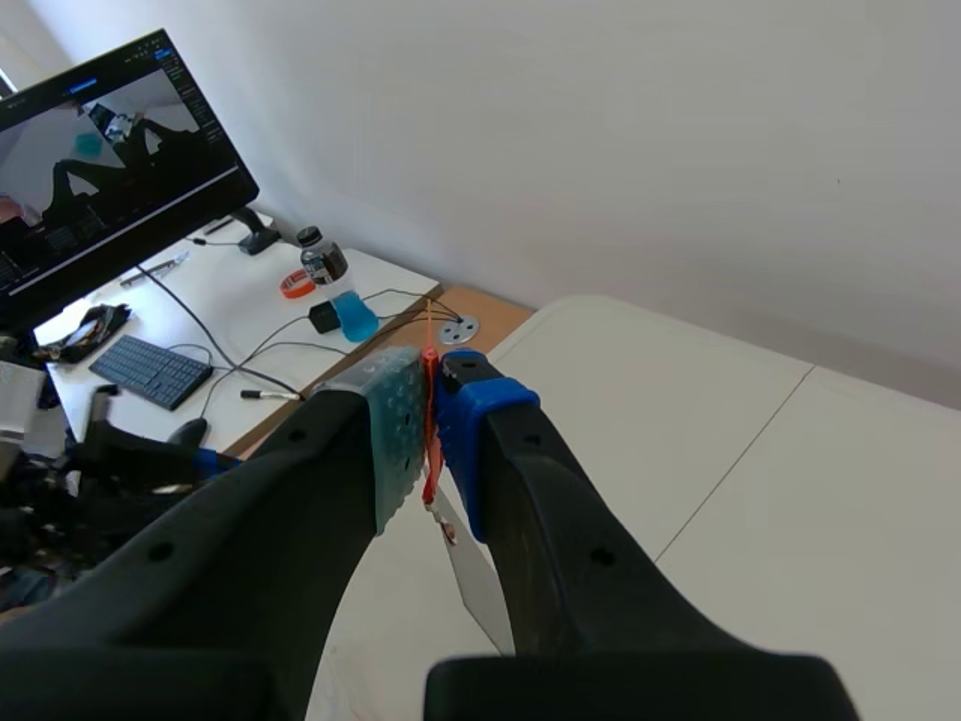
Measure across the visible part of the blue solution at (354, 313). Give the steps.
Real span ≈ 9.3 cm
Edge pixels: (344, 293), (367, 338)
Span in pixels = sqrt((367 - 344)^2 + (338 - 293)^2) = 51 px
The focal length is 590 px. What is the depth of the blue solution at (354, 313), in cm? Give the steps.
Depth = focal length * real span / span in pixels = 590 * 9.3 / 51 = 107.6 cm
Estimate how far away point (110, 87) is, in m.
1.130
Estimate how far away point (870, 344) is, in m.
0.592
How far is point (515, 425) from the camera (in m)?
0.098
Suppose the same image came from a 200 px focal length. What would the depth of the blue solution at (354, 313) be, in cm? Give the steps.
Depth = focal length * real span / span in pixels = 200 * 9.3 / 51 = 36.5 cm
